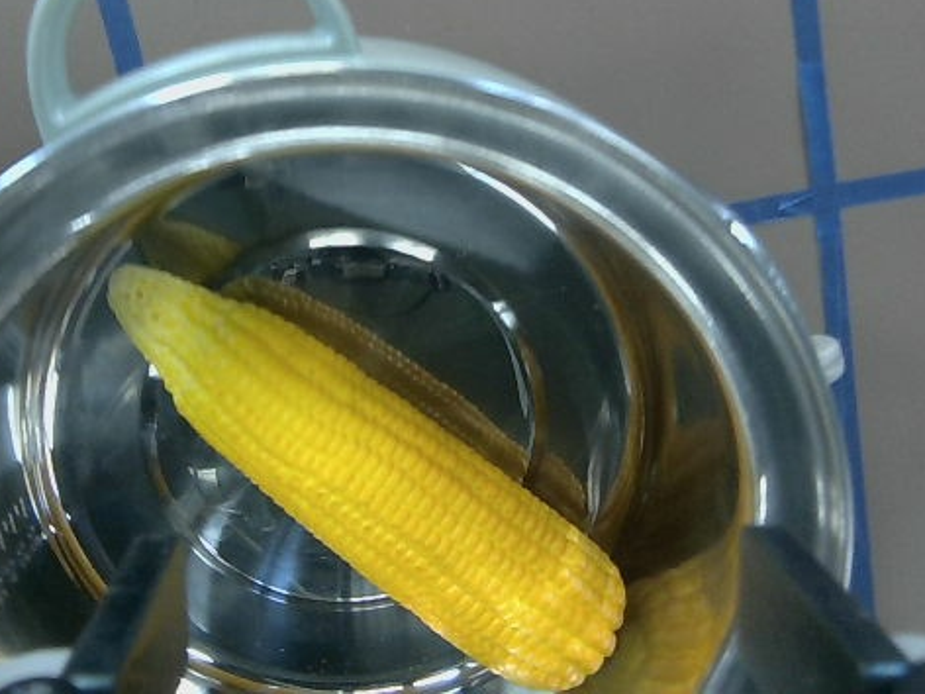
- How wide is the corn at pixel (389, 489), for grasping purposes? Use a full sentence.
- From the image, the width of the corn at pixel (389, 489) is estimated at 0.044 m.
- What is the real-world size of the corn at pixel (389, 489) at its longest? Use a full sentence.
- The maximum extent of the corn at pixel (389, 489) is roughly 0.179 m.
